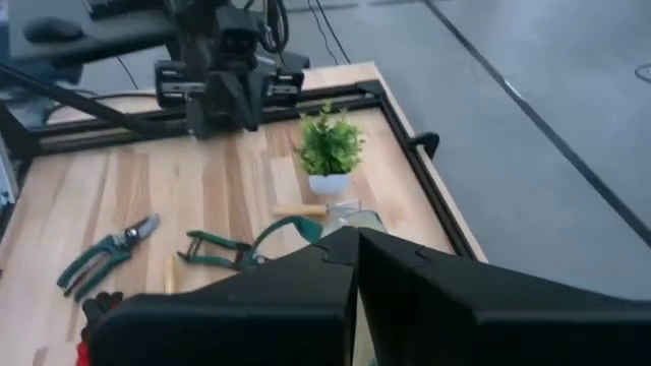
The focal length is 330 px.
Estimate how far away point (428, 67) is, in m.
2.428
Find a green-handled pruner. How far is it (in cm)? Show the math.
Location: (105, 255)
Edges: (99, 241), (119, 264)
Apparent size = √((119 − 99)² + (264 − 241)²) = 30 px
Real size ≈ 4.9 cm
Depth = focal length × real size / apparent size = 330 × 4.9 / 30 = 53.9 cm
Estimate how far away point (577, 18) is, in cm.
295.4
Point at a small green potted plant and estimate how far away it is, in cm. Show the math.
Location: (331, 148)
Edges: (302, 145), (360, 151)
Apparent size = √((360 − 302)² + (151 − 145)²) = 58 px
Real size ≈ 9.3 cm
Depth = focal length × real size / apparent size = 330 × 9.3 / 58 = 52.9 cm
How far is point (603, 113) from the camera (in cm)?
218.9
